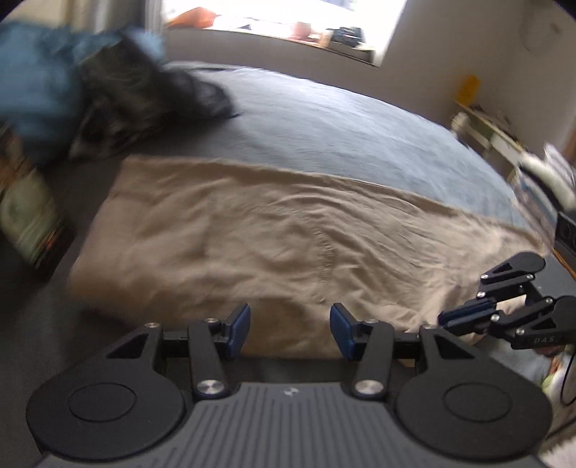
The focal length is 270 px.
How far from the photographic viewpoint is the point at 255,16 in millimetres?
1469

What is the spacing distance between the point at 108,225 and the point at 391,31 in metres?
1.893

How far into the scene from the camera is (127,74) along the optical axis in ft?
0.891

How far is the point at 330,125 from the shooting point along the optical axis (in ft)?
1.799

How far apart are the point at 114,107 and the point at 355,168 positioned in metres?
0.387

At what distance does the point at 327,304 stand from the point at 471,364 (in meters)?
0.163

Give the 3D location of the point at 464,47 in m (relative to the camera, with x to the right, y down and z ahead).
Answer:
(1.285, -1.471, 1.260)

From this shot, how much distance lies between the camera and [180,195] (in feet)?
0.820

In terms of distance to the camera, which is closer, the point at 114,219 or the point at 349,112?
the point at 114,219

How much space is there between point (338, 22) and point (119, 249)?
90.75 inches

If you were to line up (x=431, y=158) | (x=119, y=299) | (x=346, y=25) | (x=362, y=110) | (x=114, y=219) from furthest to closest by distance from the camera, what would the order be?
1. (x=346, y=25)
2. (x=362, y=110)
3. (x=431, y=158)
4. (x=114, y=219)
5. (x=119, y=299)

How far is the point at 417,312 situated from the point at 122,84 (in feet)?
1.536

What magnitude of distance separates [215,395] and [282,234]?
0.214 m

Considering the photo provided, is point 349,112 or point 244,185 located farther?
point 349,112

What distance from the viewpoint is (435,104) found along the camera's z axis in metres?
1.582

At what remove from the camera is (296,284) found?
0.754ft

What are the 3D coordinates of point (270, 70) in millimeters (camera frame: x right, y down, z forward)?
(-122, -1052, 1363)

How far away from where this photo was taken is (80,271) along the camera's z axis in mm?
154

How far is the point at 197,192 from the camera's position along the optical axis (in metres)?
0.259

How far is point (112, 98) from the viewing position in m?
0.275

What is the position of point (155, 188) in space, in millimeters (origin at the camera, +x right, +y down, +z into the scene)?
(-137, -58, 244)

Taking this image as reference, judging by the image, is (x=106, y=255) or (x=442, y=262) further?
(x=442, y=262)

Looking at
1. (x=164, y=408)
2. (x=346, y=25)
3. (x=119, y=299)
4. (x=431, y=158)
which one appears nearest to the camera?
(x=164, y=408)
